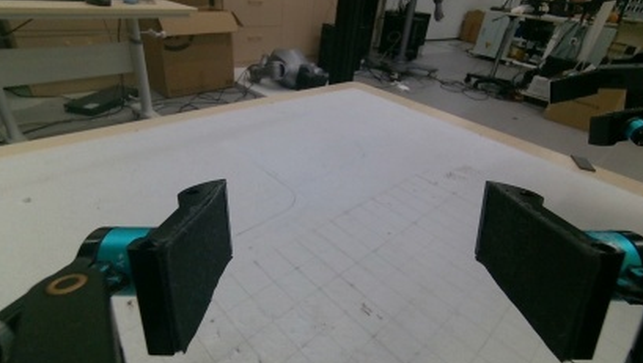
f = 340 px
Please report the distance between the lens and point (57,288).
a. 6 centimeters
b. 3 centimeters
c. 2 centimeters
a
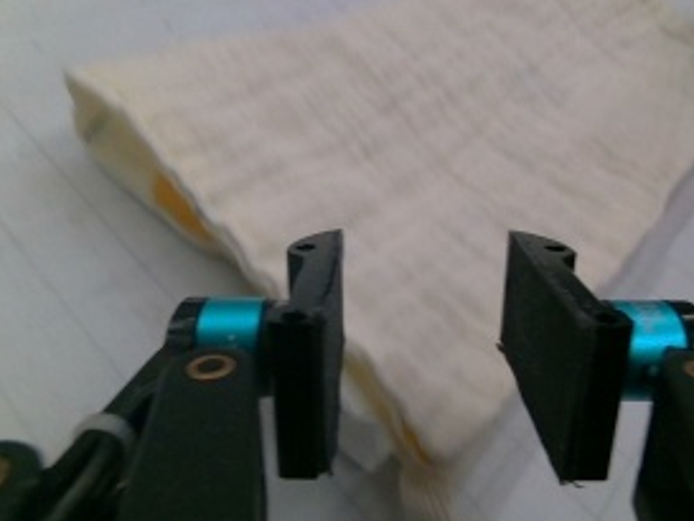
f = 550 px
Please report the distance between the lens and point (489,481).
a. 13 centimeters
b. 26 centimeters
a
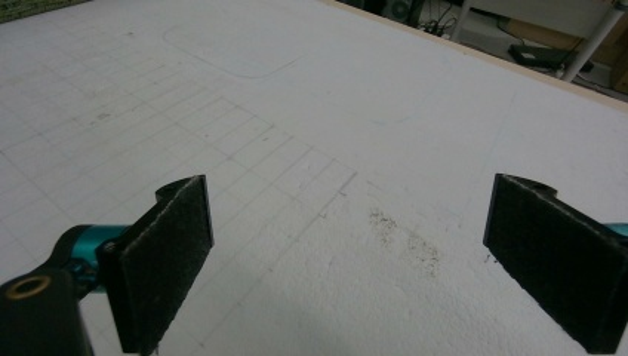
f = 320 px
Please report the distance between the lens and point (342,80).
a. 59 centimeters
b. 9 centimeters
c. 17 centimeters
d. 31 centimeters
d
